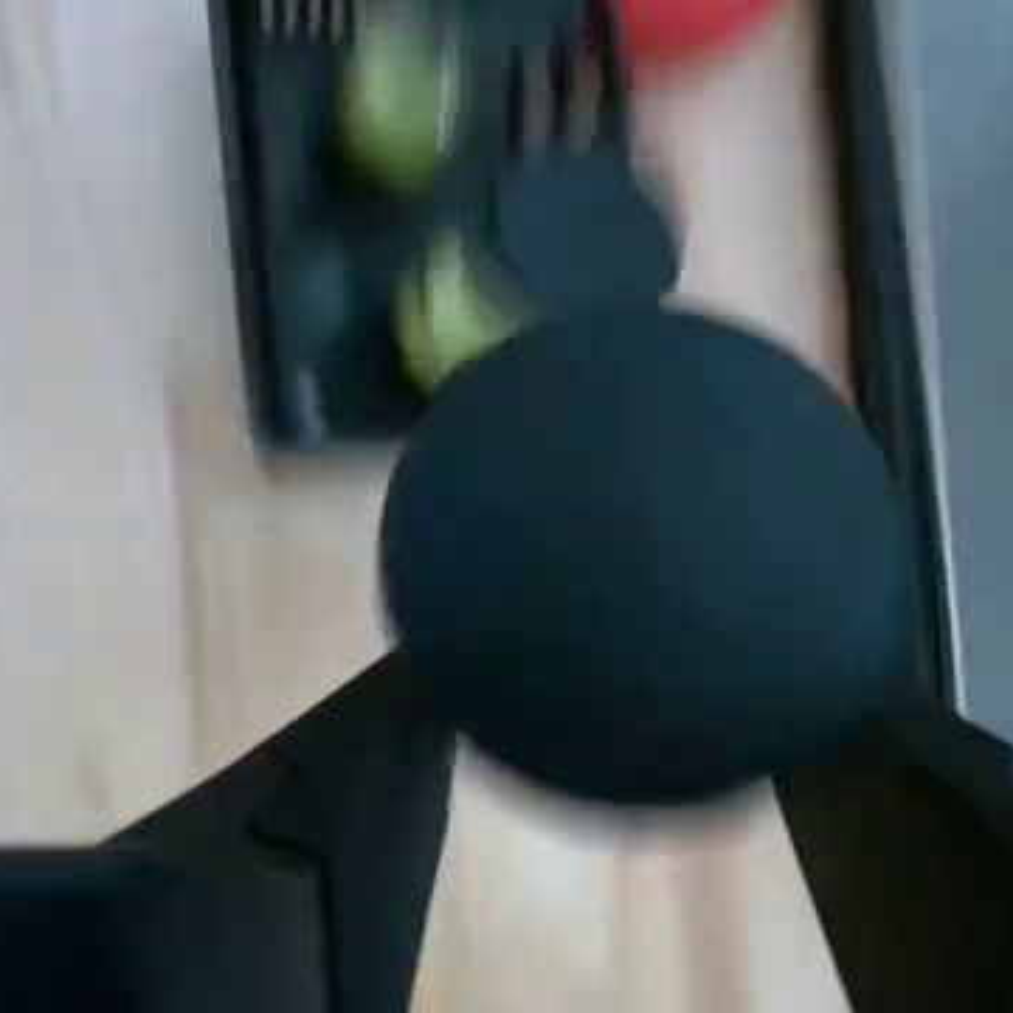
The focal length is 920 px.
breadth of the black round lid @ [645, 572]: 5 cm
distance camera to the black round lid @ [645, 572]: 8 cm
